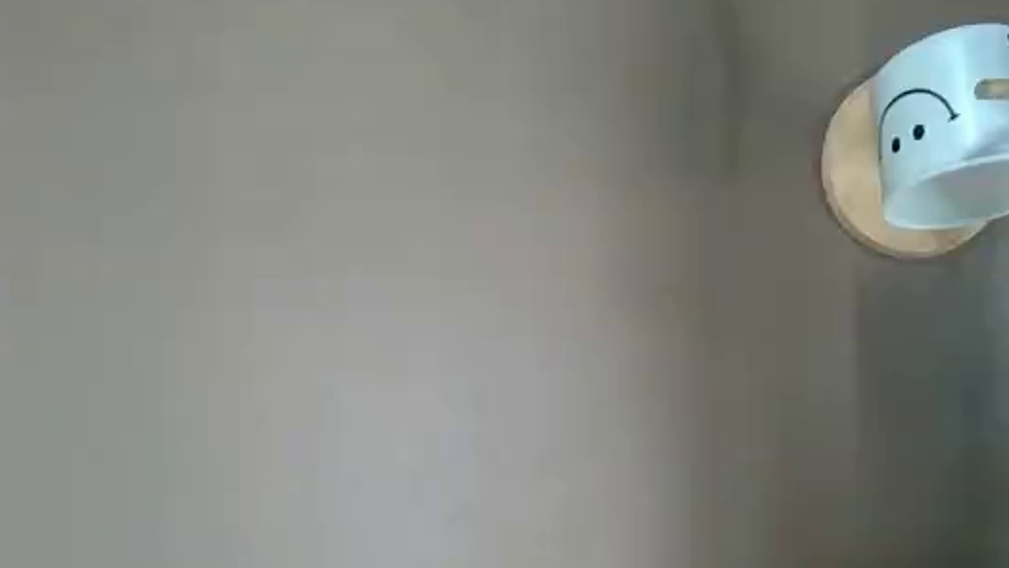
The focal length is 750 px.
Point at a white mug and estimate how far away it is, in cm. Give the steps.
Pixel: (967, 160)
Opposite edges: (982, 26), (1002, 215)
Apparent size = sqrt((1002 - 982)^2 + (215 - 26)^2) = 190 px
Actual size ≈ 10.8 cm
Distance = focal length * actual size / apparent size = 750 * 10.8 / 190 = 42.6 cm
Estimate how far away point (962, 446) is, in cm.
62.8
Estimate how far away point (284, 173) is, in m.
0.61
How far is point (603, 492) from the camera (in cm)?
63.5
